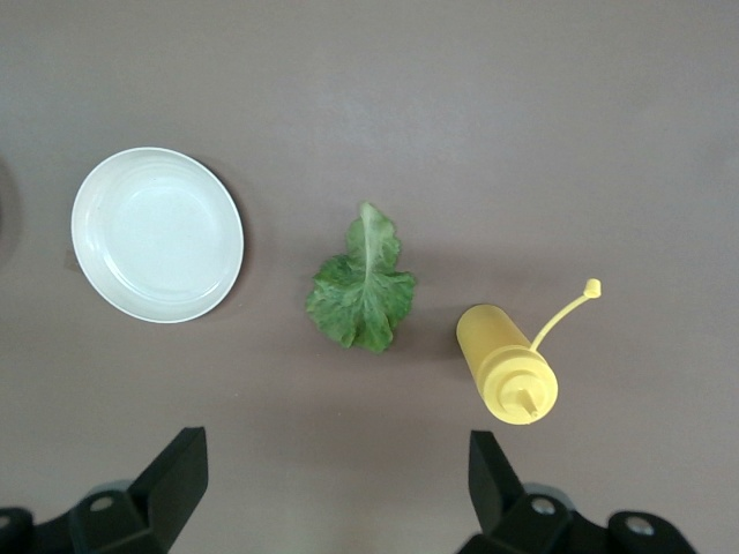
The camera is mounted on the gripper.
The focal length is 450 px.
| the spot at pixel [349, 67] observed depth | 47.5 cm |
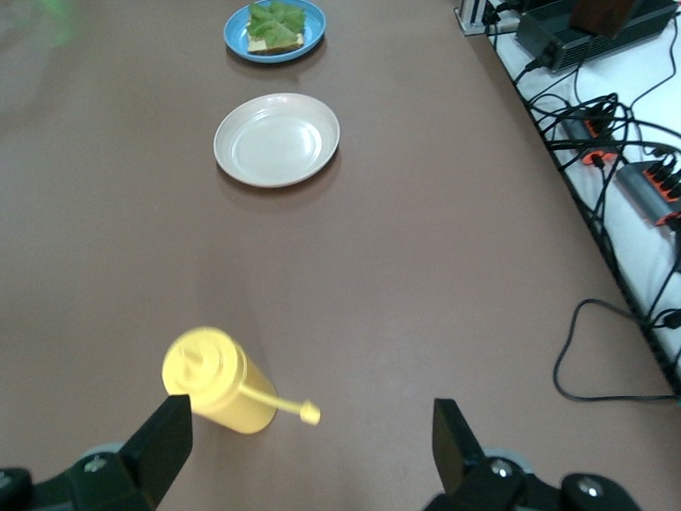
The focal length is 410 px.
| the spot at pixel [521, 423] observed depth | 43.8 cm |
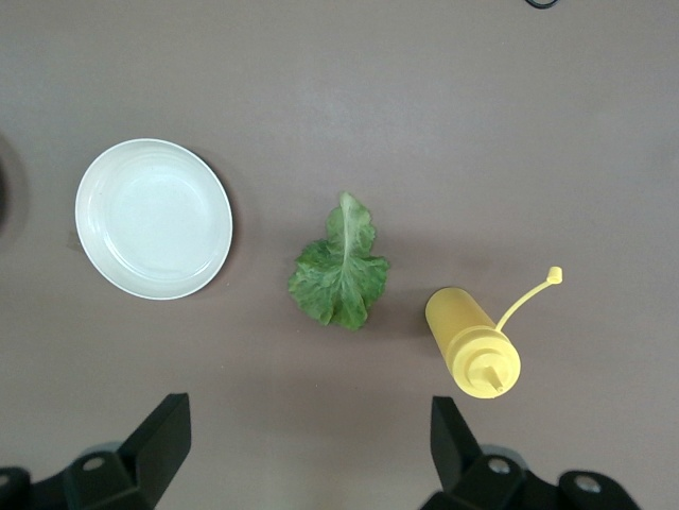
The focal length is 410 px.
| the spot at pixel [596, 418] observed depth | 55.1 cm |
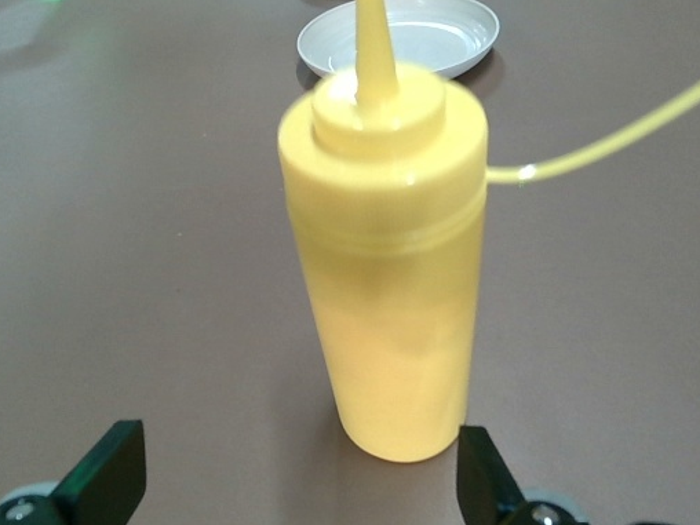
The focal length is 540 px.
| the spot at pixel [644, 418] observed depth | 25.3 cm |
